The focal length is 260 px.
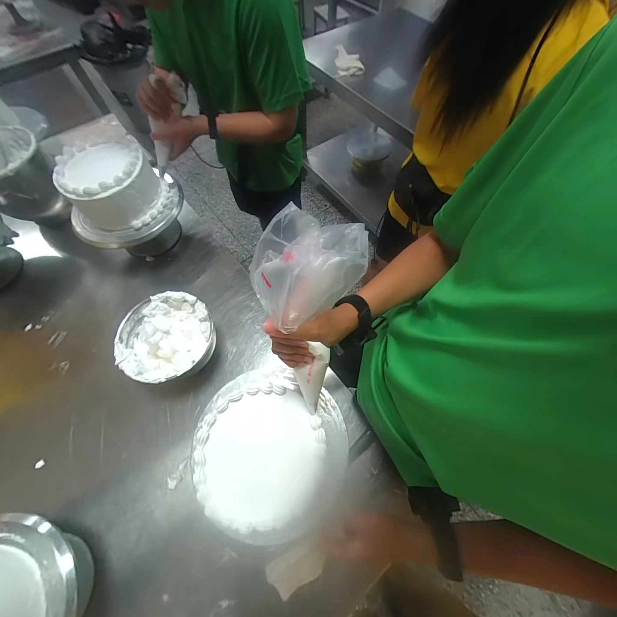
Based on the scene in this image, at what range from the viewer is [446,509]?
1.276 ft

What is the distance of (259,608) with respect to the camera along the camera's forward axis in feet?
1.58

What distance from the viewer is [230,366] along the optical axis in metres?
0.68

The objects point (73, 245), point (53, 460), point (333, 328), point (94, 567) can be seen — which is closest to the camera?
point (333, 328)

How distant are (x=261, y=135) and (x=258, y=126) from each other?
0.04 meters

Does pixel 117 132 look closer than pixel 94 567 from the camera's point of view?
No

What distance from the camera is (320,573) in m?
0.49

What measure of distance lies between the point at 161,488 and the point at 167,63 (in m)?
1.10

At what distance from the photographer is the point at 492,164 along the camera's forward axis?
304 mm

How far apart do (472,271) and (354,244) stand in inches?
6.41

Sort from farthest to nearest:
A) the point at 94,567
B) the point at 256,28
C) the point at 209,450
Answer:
the point at 256,28 → the point at 94,567 → the point at 209,450

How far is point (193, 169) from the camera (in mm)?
1888

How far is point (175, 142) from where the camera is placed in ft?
2.28

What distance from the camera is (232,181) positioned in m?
1.00

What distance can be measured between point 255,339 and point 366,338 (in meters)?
0.36

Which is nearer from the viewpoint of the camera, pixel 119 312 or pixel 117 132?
pixel 119 312

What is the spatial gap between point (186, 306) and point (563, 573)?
2.445ft

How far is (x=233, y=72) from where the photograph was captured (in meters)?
0.66

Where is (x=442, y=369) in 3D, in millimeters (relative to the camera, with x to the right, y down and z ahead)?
(161, 74, 316)

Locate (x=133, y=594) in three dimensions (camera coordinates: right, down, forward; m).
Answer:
(-0.335, 0.546, 0.504)

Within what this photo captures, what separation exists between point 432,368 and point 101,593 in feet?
2.46

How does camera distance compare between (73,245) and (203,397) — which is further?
(73,245)

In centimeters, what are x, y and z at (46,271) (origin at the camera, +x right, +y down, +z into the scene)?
(-85.2, -11.9, 85.8)
